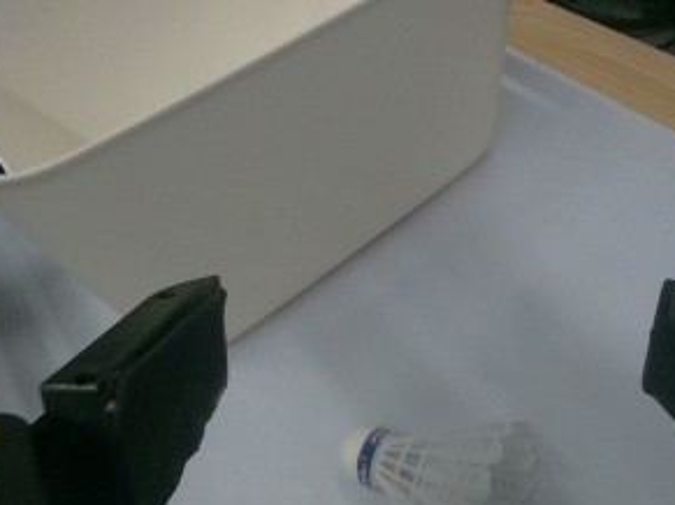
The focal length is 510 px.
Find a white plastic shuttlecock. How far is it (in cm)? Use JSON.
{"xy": [455, 478], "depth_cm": 17.9}
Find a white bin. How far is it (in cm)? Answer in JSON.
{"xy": [223, 133], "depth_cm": 17.7}
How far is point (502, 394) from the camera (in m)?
0.246
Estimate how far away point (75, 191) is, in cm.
15.7
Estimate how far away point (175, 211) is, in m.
0.186
